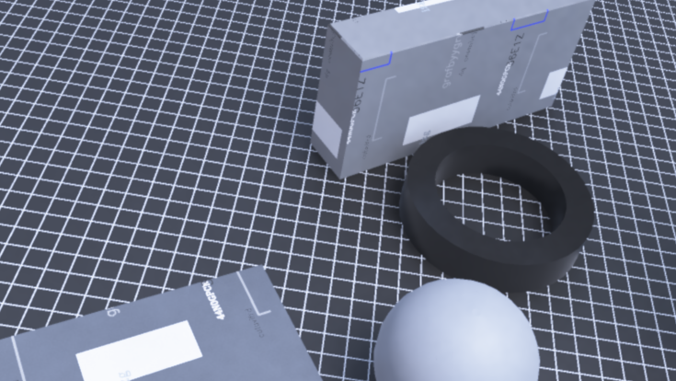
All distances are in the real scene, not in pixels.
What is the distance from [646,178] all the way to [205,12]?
321 mm

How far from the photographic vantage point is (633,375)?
0.416 meters

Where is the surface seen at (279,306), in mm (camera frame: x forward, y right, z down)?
(401, -29, 57)

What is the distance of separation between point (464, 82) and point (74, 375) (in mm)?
270

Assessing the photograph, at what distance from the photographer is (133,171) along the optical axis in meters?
0.469

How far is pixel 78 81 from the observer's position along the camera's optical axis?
517mm

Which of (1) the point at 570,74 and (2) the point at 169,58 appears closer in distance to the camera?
(2) the point at 169,58

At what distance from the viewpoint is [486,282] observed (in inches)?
17.26

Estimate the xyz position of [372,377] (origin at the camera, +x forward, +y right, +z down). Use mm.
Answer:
(395, 16, 90)

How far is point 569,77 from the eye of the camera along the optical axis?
23.30 inches

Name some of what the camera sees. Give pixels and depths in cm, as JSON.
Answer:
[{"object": "ball", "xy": [456, 359], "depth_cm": 32.9}, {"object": "box", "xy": [444, 67], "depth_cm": 46.7}]

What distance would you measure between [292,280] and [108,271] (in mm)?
93

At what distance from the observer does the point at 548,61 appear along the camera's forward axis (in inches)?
20.56

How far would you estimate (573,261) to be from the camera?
454 millimetres

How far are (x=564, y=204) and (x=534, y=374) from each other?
0.148 metres

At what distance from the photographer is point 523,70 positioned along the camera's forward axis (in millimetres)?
514
